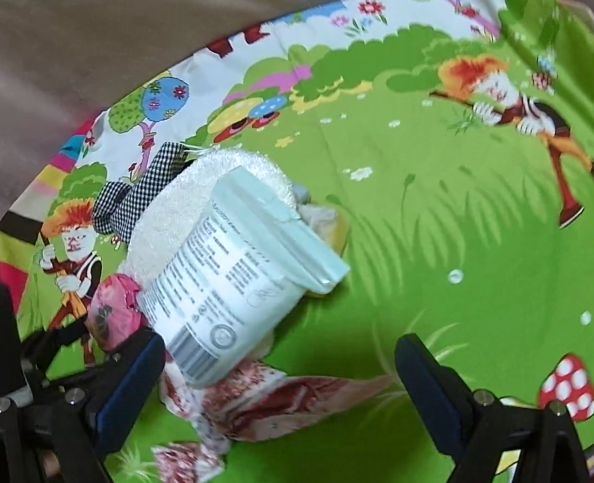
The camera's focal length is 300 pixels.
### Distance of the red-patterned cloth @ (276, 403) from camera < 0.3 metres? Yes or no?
yes

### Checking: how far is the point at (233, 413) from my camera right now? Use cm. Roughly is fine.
18 centimetres

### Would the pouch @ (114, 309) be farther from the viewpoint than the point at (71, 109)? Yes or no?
no

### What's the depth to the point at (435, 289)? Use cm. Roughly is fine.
19 centimetres

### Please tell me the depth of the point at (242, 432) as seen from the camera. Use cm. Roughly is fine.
18 centimetres

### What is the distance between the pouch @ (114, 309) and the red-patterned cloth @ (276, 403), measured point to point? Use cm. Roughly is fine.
16 centimetres

